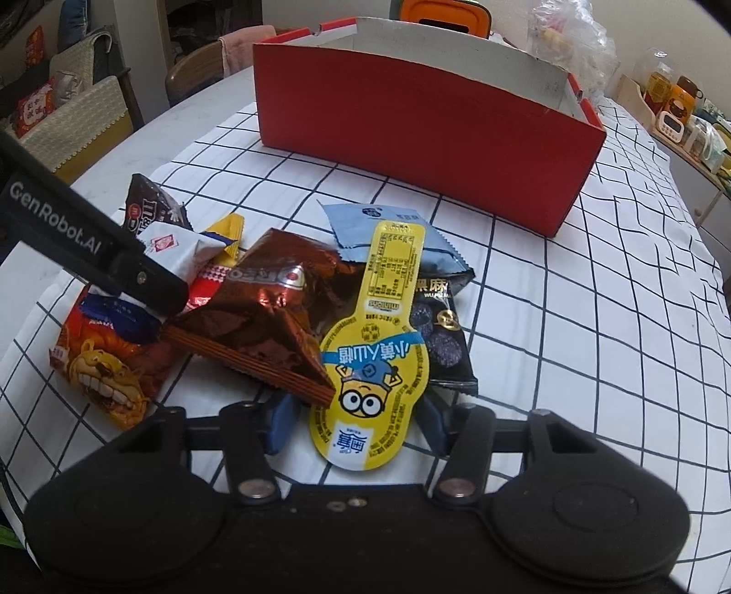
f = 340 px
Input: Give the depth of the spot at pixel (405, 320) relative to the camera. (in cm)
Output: The spot at pixel (405, 320) sits about 15.1 cm away.
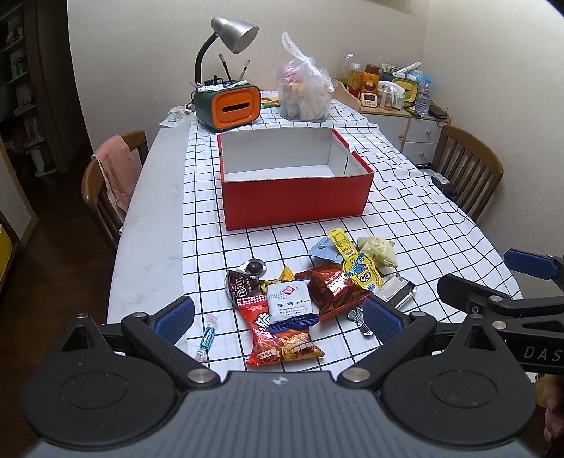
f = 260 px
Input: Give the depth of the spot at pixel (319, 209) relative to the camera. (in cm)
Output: The spot at pixel (319, 209) sits about 49.4 cm away.
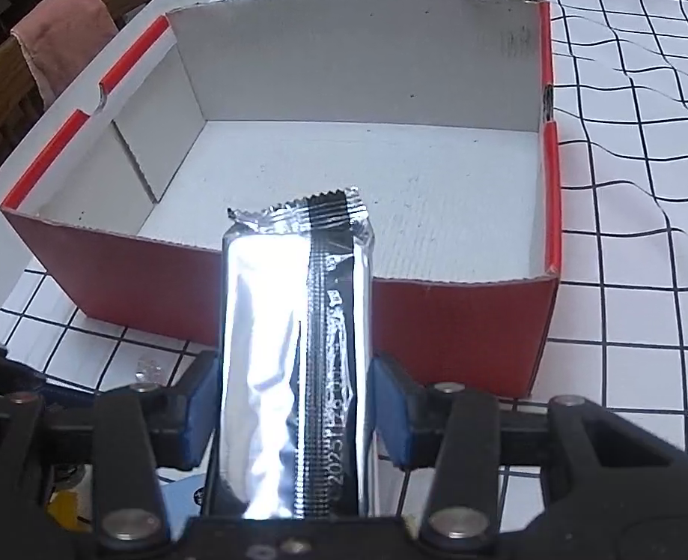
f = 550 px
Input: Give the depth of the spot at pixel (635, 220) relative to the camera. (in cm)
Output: The spot at pixel (635, 220) sits about 31.6 cm away.
